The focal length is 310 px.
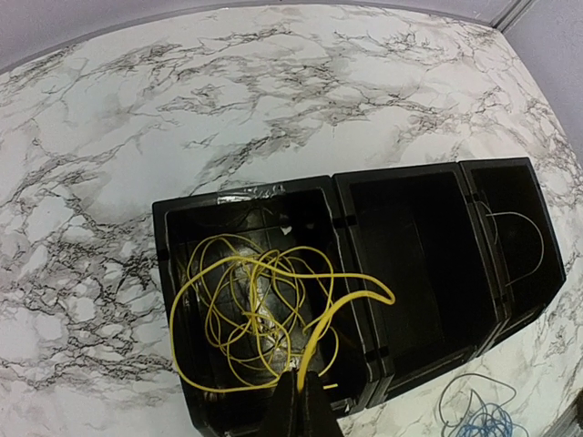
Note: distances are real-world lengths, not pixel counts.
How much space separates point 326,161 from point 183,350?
21.7cm

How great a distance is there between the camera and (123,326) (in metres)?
0.22

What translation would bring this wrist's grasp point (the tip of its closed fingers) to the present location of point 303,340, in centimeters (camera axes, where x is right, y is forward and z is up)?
(0.4, 15.3, -4.4)

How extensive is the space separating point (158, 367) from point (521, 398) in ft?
1.35

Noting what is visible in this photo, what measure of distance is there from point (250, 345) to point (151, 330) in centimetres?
8.5

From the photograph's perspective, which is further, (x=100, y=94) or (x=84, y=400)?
(x=100, y=94)

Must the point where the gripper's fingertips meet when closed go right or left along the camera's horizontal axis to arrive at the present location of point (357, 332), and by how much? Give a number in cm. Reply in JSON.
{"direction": "right", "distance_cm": 3.7}

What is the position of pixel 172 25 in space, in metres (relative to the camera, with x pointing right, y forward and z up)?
(-0.161, 0.317, 0.256)

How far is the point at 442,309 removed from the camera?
27.1 centimetres

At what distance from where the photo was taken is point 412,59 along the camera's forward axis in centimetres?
38.0

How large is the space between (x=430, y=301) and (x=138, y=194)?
0.30 metres

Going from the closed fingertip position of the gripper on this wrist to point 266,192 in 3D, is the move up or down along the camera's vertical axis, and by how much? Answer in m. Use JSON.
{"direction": "up", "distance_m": 0.074}

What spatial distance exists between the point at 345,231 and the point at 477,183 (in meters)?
0.15

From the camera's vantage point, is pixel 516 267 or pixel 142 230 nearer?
pixel 142 230

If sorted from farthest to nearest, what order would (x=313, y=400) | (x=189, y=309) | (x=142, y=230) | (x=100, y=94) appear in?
1. (x=100, y=94)
2. (x=142, y=230)
3. (x=189, y=309)
4. (x=313, y=400)

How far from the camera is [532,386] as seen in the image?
27.9 centimetres

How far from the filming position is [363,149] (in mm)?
314

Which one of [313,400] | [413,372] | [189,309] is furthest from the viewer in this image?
[413,372]

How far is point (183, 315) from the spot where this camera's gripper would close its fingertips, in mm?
101

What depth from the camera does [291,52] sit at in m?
0.34

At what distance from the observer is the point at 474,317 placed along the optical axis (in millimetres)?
230

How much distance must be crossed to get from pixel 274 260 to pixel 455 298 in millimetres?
169

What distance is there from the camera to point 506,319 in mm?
206

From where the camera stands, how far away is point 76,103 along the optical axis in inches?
10.43

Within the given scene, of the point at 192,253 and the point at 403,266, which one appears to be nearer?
the point at 192,253

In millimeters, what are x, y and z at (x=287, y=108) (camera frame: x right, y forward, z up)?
(-10, 310, 122)

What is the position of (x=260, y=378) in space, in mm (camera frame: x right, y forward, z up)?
(-30, 231, -127)
